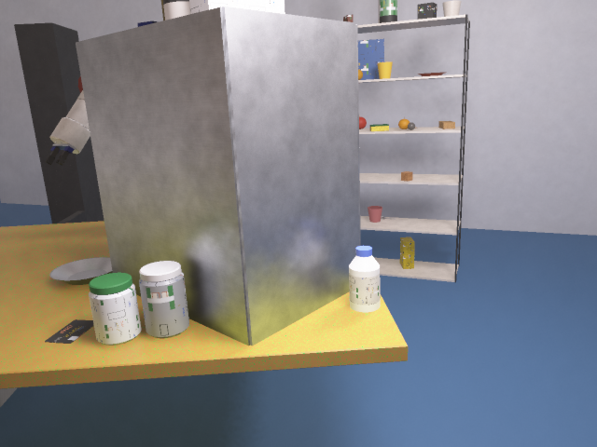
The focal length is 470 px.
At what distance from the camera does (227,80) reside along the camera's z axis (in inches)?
26.96

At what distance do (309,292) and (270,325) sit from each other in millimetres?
108

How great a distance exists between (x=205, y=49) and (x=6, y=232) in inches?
50.18

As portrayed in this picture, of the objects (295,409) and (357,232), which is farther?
(295,409)

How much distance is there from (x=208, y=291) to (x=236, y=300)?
0.248ft

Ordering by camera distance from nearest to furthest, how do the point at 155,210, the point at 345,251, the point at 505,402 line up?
the point at 155,210 → the point at 345,251 → the point at 505,402

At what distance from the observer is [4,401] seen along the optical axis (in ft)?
5.526

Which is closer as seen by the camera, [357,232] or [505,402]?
[357,232]

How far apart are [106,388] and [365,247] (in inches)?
51.45

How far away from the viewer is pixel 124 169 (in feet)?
3.085

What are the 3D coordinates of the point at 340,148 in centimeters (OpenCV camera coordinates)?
(7.9, -14.2, 89.8)

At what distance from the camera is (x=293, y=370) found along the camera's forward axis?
179.7 cm

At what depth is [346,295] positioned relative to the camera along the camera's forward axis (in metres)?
0.973

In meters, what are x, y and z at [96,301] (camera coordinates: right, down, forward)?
(-0.338, 0.130, 0.794)

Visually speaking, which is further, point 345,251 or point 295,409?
point 295,409

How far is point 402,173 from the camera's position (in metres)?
2.517

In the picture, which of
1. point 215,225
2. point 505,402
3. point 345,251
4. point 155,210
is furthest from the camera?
point 505,402

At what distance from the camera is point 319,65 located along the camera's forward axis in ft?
2.694

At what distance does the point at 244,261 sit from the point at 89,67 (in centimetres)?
52.9

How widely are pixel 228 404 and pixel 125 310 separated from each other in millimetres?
933

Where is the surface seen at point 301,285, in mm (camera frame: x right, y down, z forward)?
(6, 114, 870)

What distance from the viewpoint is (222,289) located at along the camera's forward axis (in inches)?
31.86

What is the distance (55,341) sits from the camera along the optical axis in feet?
2.764
